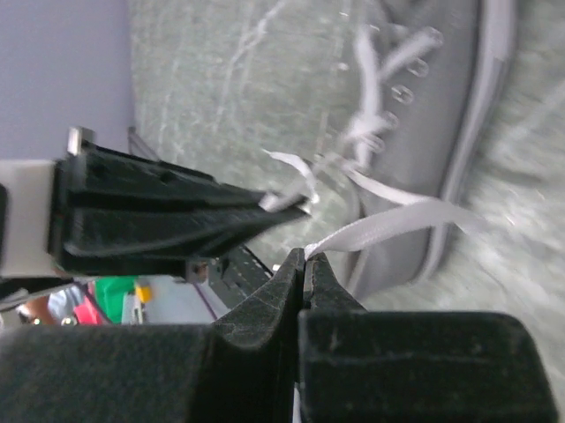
point (417, 73) camera distance - 0.206 m
point (34, 107) depth estimate - 0.674 m
sensor-to-point (274, 174) distance - 0.420 m
camera range to point (76, 107) - 0.707 m
point (504, 121) depth (from camera) - 0.214 m
